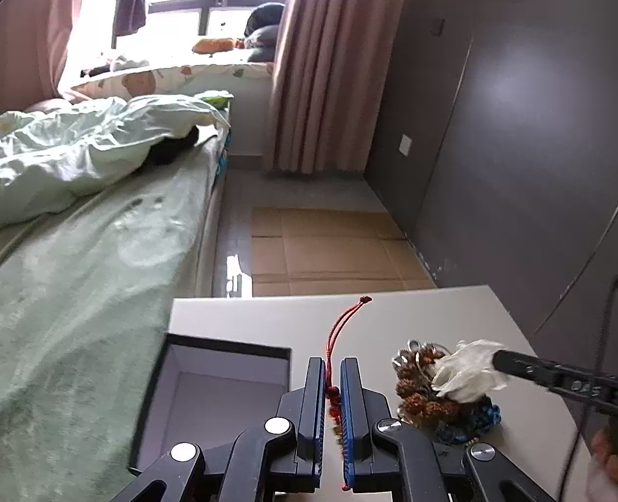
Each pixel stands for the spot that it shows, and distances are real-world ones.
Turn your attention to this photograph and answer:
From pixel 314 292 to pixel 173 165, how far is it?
0.59 metres

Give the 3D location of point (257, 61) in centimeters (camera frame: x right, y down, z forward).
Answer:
(-29.2, -103.5, 140.2)

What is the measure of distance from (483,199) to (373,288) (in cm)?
48.6

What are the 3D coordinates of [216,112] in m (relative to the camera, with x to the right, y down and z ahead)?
(-0.253, -0.380, 0.737)

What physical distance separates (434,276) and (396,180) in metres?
0.55

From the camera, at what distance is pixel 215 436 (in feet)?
0.66

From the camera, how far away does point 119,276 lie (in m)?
0.34

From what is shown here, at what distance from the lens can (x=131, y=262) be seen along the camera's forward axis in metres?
0.36

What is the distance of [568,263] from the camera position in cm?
52.0

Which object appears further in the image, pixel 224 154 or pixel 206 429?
pixel 224 154

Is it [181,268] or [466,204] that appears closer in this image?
[181,268]

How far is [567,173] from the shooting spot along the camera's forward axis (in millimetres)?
514

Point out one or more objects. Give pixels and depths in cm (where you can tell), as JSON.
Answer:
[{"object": "pale green quilt", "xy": [81, 266], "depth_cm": 34.0}, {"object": "grey wall", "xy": [549, 142], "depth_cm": 56.0}, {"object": "red cord bracelet", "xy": [334, 393]}, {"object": "open black box", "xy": [220, 389], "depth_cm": 23.7}, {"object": "white table", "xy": [426, 315], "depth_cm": 34.3}]

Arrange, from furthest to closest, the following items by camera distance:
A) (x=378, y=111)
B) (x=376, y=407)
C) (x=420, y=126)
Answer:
(x=378, y=111), (x=420, y=126), (x=376, y=407)

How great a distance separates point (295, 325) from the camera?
12.31 inches

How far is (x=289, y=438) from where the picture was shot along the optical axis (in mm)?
69

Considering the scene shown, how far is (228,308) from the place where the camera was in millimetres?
318

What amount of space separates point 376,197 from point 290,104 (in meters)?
0.69
